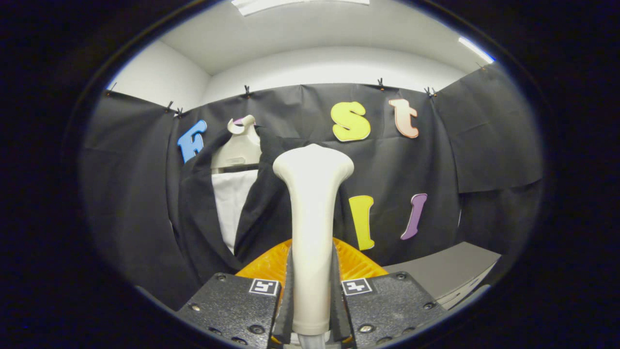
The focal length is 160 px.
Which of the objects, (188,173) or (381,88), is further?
(381,88)

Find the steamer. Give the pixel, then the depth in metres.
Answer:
(312,213), 0.123 metres

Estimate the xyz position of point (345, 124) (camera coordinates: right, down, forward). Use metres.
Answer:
(0.144, -0.279, 0.687)

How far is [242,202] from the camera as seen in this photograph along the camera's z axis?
0.814 ft

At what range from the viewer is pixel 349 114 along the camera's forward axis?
2.267 ft

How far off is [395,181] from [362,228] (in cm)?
29.1

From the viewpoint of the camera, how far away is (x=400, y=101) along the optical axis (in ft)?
2.23

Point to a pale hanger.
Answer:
[240, 145]

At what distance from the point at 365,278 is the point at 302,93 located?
0.88 meters

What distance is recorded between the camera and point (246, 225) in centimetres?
22.0

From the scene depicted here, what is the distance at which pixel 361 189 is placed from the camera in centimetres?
65.7

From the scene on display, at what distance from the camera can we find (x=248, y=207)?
0.747 ft

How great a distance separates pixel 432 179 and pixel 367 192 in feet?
1.29

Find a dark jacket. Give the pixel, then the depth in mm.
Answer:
(198, 213), 227 mm

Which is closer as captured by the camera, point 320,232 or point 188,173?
point 320,232

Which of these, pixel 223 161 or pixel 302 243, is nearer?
pixel 302 243

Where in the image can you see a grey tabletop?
(450,266)

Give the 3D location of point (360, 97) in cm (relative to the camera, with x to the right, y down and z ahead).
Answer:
(24.2, -48.5, 70.2)

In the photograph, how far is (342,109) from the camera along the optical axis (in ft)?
2.28

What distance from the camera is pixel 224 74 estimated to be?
1.15m

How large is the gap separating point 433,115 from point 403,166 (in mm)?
480
